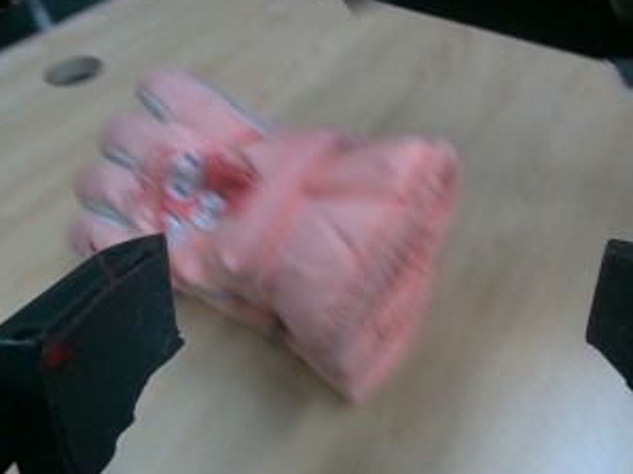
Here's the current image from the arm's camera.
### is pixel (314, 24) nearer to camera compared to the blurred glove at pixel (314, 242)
No.

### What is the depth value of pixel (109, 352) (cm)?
Approximately 7.1 cm.

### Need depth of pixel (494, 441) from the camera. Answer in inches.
Approximately 7.9 in.

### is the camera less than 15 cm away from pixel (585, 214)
No.

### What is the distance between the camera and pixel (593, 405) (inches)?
Approximately 8.2 in.

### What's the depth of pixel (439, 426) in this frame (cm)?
Approximately 20.7 cm.

